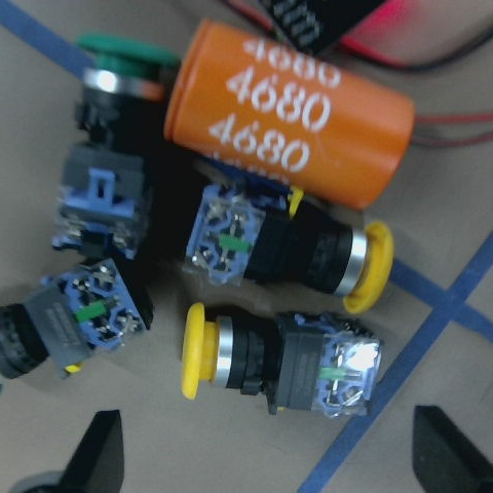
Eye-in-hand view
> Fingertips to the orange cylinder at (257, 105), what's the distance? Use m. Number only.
0.104
